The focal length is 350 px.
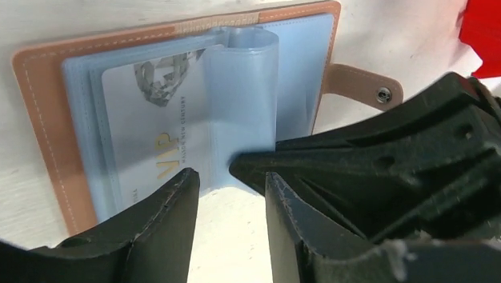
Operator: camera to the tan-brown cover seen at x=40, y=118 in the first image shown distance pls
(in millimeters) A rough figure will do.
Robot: 126 mm or so.
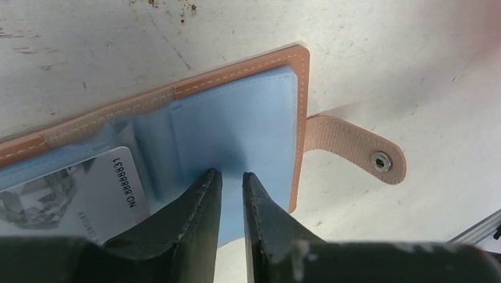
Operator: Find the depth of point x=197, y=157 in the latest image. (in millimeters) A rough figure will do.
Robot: That's 138 mm.
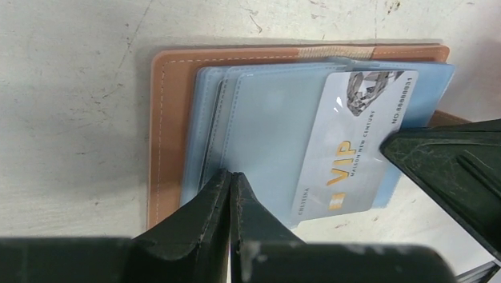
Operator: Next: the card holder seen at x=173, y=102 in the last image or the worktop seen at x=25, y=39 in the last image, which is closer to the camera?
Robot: That's the worktop.
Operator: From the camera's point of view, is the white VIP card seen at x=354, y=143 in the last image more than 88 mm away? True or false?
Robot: true
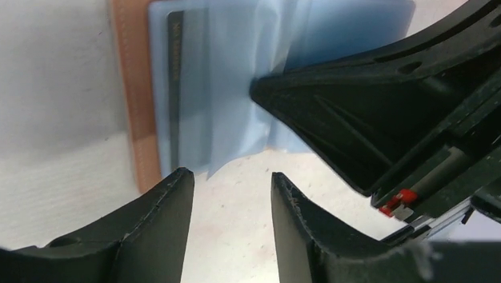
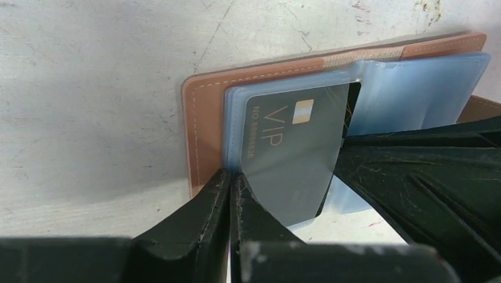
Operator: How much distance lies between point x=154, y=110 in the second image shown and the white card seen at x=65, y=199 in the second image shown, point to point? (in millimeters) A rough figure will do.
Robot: 41 mm or so.
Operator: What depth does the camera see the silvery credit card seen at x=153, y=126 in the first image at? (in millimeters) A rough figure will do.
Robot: That's 152 mm.
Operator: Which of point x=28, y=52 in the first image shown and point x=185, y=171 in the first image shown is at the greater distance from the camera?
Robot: I think point x=185, y=171 in the first image shown.
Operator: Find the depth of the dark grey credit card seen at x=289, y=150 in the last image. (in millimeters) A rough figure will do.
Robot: Close to 157 mm.
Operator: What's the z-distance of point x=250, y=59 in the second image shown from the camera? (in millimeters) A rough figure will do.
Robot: About 132 mm.
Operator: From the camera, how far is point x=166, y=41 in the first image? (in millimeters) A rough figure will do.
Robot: Estimated at 141 mm.
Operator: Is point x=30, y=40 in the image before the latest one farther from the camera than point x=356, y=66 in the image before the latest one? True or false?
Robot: false
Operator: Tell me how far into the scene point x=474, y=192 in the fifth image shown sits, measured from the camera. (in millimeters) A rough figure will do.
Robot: The depth is 141 mm.
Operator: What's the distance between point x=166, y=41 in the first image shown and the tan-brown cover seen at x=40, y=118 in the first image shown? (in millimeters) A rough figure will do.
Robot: I'd say 56 mm.
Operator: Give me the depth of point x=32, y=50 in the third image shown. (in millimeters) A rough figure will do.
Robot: 98 mm, roughly.
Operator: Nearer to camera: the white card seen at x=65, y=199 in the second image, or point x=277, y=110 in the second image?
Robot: The white card seen at x=65, y=199 in the second image is closer.
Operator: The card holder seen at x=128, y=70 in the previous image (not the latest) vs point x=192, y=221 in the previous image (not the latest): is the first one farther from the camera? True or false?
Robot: false
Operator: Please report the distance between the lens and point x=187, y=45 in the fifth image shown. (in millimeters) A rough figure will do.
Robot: It's about 116 mm away.
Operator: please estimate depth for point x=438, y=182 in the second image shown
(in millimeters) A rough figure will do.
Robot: Roughly 330 mm from the viewpoint.
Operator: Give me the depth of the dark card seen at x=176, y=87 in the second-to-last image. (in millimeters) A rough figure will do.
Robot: That's 164 mm.
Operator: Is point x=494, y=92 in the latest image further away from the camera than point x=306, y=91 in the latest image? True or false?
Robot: true
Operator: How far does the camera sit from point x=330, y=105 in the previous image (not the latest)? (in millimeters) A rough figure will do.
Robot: Close to 169 mm.
